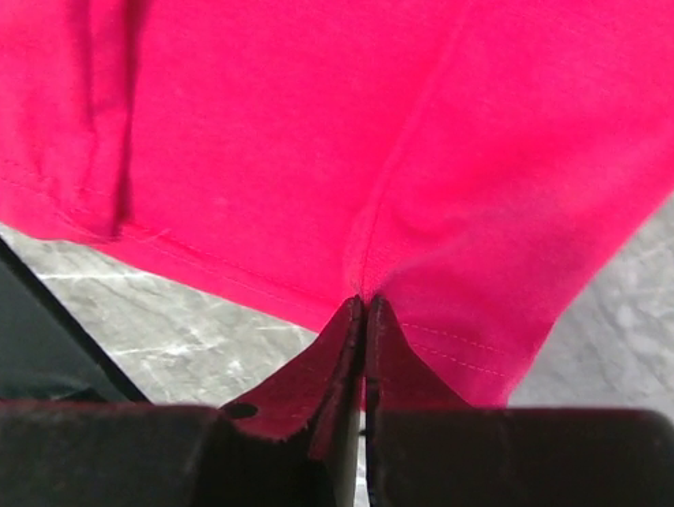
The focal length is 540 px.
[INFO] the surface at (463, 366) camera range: 17.3 cm
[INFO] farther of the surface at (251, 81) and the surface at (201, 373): The surface at (201, 373)
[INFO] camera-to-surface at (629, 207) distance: 14.4 cm
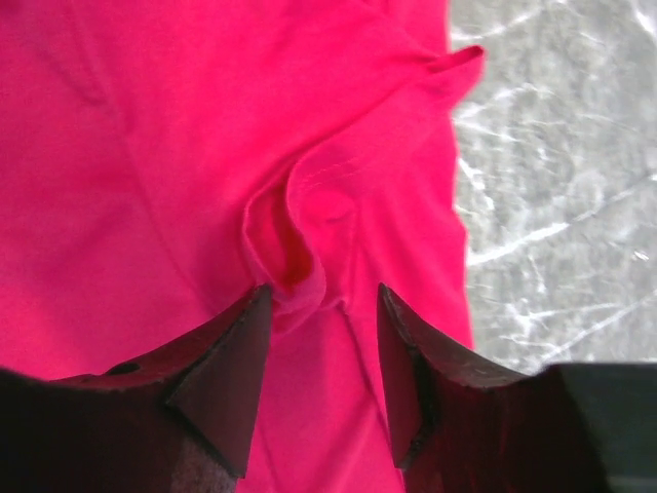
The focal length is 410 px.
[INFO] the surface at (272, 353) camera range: 20.5 cm
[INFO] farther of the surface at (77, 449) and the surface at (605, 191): The surface at (605, 191)
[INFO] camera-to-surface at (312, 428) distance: 22.8 cm
